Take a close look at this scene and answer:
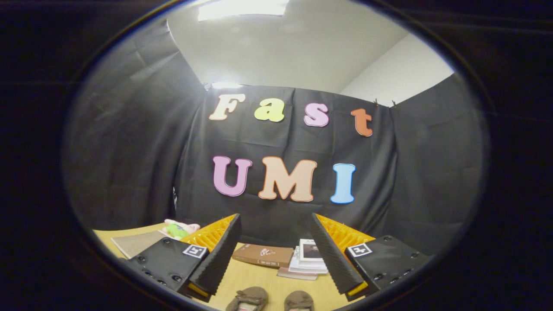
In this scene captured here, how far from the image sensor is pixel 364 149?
35.04 inches

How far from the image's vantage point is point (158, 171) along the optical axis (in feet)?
2.300

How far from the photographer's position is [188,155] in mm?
963

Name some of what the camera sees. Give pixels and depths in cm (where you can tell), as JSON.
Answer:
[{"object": "brown book", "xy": [262, 255], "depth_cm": 49.9}, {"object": "wooden table", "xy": [255, 279]}, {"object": "flat grey booklet", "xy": [136, 242]}]

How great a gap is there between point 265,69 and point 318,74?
0.919m

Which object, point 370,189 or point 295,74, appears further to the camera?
point 295,74

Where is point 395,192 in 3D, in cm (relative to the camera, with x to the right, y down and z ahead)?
(79.3, 24.7, 70.7)

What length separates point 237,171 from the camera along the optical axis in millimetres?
961

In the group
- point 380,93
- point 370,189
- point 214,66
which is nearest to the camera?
point 370,189

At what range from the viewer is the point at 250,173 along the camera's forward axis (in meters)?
0.951

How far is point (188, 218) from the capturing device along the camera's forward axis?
88.0cm

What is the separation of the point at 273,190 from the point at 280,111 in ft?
2.232

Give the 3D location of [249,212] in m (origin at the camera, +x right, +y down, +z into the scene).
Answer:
(-0.210, 0.398, 0.887)

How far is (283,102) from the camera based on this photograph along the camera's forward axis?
3.499 ft

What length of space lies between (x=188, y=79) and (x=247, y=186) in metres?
1.161

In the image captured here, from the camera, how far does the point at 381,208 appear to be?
737mm

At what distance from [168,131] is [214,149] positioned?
408 millimetres
